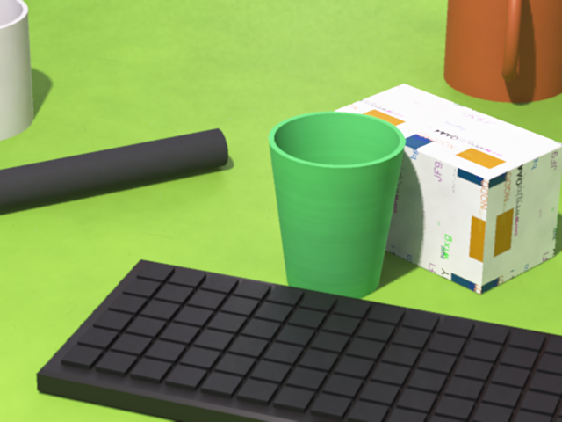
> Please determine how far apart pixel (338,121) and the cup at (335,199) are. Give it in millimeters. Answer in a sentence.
The estimated distance from the cup at (335,199) to pixel (338,121) is 70 millimetres.
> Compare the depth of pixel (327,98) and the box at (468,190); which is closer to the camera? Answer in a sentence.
Between pixel (327,98) and the box at (468,190), the one that comes first in depth is the box at (468,190).
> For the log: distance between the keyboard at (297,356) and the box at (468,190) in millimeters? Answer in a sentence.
Taking depth into account, the keyboard at (297,356) and the box at (468,190) are 148 millimetres apart.
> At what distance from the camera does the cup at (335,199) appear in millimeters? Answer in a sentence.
The estimated depth of the cup at (335,199) from the camera is 966 millimetres.
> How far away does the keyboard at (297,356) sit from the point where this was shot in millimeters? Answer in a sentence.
The estimated depth of the keyboard at (297,356) from the camera is 919 millimetres.
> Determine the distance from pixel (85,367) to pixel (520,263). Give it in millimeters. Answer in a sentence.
In the real scene, pixel (85,367) and pixel (520,263) are separated by 269 millimetres, point to point.
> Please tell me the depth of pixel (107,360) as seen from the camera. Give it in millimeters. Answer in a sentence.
The distance from the camera to pixel (107,360) comes out to 913 millimetres.
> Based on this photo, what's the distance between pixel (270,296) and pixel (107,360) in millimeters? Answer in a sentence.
Taking depth into account, pixel (270,296) and pixel (107,360) are 107 millimetres apart.
